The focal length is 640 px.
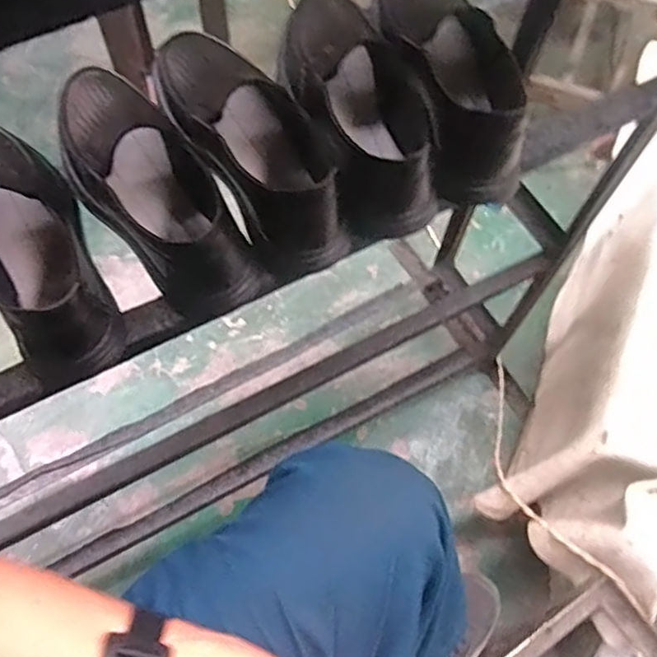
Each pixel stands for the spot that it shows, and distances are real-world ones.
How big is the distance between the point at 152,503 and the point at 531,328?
0.808 m

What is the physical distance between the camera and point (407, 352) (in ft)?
4.137

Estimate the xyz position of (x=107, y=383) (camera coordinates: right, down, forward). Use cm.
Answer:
(-41.9, 10.5, 119.6)

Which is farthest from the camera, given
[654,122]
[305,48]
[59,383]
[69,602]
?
[654,122]

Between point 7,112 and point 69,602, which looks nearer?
point 69,602

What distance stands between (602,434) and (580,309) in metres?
0.354

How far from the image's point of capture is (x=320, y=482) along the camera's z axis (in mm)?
421

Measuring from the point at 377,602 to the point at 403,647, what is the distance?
0.183 ft

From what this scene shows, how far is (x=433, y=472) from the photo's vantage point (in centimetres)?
116.2

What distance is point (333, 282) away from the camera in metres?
1.328

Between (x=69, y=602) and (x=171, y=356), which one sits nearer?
(x=69, y=602)

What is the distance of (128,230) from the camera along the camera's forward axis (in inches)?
19.35

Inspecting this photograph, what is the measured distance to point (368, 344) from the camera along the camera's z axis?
0.839 metres

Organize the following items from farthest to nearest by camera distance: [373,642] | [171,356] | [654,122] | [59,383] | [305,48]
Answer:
1. [171,356]
2. [654,122]
3. [305,48]
4. [59,383]
5. [373,642]

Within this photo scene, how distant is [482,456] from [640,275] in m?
0.410

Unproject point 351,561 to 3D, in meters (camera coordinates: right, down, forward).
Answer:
(0.014, 0.143, 0.391)

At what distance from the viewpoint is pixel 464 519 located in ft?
3.724

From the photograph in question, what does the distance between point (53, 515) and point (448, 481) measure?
0.682 m

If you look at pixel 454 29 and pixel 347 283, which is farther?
pixel 347 283

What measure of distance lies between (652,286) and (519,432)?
356mm

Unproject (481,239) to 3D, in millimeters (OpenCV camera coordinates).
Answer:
(320, -185, 1392)

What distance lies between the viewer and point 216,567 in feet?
1.348

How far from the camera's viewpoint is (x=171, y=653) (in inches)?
12.71
